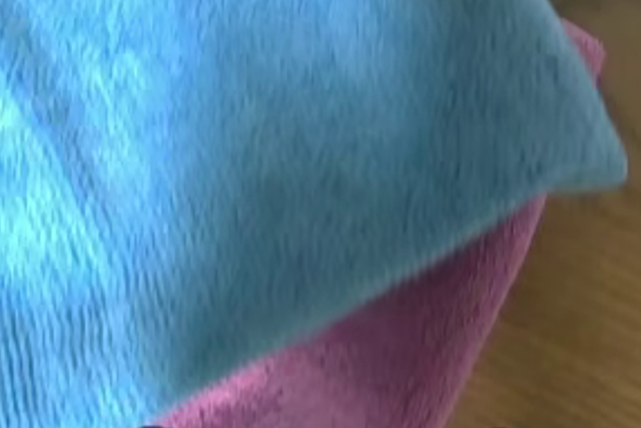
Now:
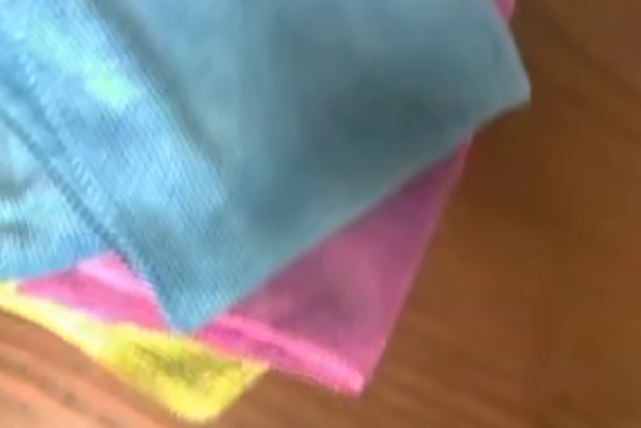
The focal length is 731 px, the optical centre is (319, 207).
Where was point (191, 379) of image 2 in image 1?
out of view
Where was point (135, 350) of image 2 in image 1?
out of view
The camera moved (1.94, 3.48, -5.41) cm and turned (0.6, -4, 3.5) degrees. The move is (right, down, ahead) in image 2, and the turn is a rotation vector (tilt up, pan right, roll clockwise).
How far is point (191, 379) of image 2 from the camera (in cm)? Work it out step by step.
In image 1: out of view, so can't triangulate
Depth ≈ 24.9 cm
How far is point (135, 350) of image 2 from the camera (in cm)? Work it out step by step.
In image 1: out of view, so can't triangulate
Depth ≈ 24.5 cm
